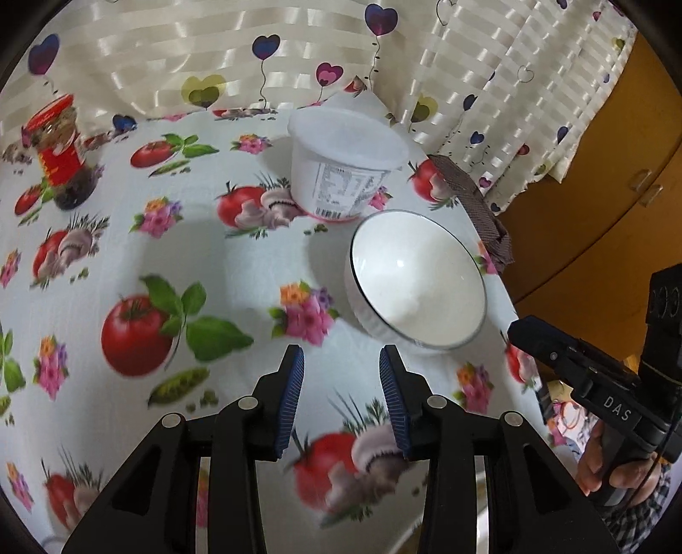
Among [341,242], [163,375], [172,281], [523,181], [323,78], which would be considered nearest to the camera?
[163,375]

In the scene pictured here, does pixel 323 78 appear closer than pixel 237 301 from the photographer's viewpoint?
No

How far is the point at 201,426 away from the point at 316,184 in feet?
0.684

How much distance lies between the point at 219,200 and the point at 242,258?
0.079 meters

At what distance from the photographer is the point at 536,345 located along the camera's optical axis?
131 millimetres

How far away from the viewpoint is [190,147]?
27.3 cm

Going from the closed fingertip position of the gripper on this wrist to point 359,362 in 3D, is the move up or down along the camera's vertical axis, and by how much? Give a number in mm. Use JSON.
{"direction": "down", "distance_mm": 26}

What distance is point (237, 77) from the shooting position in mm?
283

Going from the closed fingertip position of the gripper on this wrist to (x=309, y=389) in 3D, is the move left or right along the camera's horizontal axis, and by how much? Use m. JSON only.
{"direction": "left", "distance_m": 0.021}

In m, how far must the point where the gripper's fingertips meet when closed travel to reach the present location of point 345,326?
0.082

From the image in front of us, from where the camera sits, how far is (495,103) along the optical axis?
46.7cm

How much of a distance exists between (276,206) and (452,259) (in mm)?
181

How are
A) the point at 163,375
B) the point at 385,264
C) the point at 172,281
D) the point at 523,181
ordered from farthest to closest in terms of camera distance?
the point at 523,181 → the point at 385,264 → the point at 172,281 → the point at 163,375

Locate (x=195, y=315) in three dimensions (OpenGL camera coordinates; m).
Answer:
(-0.110, -0.023, -0.179)

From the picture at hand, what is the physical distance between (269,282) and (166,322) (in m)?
0.092

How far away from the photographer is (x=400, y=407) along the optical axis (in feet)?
0.258

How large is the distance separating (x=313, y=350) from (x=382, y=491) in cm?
12.6

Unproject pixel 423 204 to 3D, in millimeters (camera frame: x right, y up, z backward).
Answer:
(110, 106, -317)

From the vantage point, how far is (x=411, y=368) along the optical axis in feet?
0.686

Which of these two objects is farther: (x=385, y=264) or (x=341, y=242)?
(x=341, y=242)

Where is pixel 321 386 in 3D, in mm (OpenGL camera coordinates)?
(-13, -74, -182)

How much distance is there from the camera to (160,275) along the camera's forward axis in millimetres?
184

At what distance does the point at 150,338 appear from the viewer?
0.520ft

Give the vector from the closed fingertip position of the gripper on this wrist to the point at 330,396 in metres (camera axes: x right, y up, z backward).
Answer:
(-0.006, -0.046, -0.050)

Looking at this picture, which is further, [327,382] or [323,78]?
[323,78]

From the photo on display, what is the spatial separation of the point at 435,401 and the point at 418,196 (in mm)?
300

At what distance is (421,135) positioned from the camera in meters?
0.496
